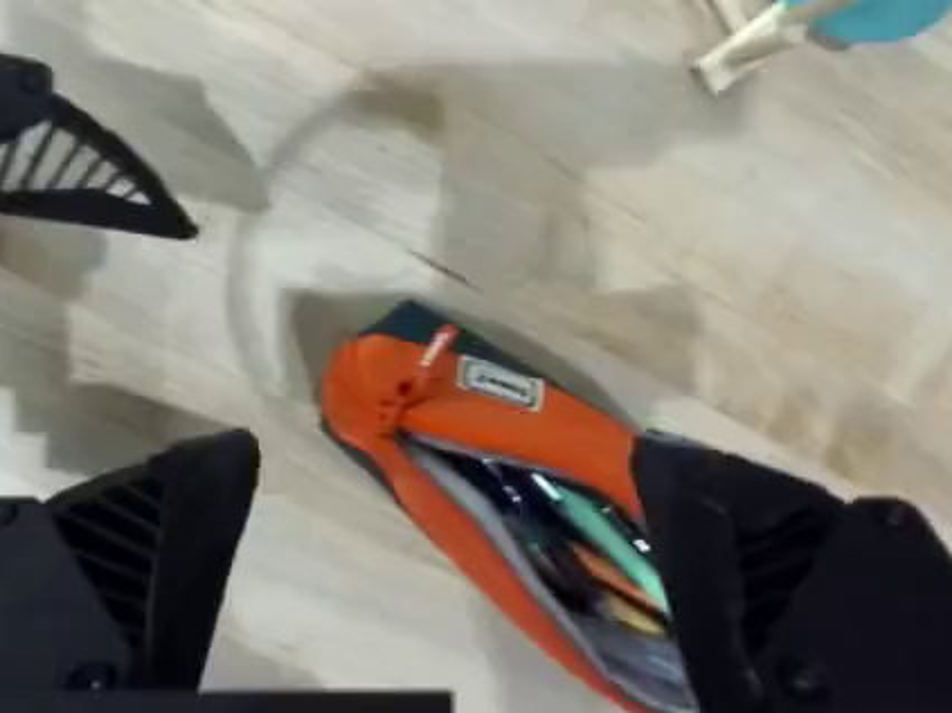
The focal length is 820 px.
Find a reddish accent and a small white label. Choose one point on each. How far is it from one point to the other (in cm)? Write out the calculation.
Reddish accent: at (561, 437), depth ≈ 33.9 cm
Small white label: at (487, 378), depth ≈ 34.5 cm
Difference across the image ≈ 3.9 cm
Depth difference = 34.5 - 33.9 = 0.6 cm
Straight-line distance = √(difference across the image² + depth difference²) = √(3.9² + 0.6²) = 3.9 cm
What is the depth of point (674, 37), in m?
0.35
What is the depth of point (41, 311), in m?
0.37
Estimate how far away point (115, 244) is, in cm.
36.5
